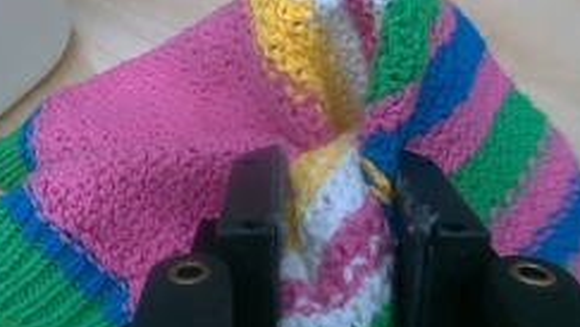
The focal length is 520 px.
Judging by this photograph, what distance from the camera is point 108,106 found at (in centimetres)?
13.2

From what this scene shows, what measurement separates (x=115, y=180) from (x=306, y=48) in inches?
1.96

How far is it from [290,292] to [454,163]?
5.0 centimetres

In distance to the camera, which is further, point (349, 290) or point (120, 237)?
point (120, 237)

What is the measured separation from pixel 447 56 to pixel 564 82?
0.14 meters

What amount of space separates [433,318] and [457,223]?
0.046 feet

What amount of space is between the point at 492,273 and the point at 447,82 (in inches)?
1.75

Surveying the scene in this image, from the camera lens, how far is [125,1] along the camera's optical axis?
22.4cm

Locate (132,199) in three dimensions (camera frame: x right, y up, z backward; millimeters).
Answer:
(-34, -8, -112)

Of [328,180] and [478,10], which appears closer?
[328,180]

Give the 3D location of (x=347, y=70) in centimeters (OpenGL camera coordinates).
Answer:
(1.1, 1.8, -9.8)

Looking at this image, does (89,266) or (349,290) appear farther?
(89,266)

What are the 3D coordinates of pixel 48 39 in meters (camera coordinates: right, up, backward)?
(-0.090, 0.046, -0.191)

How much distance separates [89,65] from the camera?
0.678ft

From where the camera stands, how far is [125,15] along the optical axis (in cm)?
22.0

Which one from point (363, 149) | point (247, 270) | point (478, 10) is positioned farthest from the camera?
point (478, 10)

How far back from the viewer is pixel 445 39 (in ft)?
0.33

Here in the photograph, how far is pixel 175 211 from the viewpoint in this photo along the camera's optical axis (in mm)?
114

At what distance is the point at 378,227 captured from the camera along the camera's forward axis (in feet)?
0.27

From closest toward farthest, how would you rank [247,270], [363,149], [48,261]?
[247,270], [363,149], [48,261]

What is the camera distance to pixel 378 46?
9.5cm

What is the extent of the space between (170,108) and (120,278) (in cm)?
4.2

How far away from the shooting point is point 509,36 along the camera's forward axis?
0.22 metres
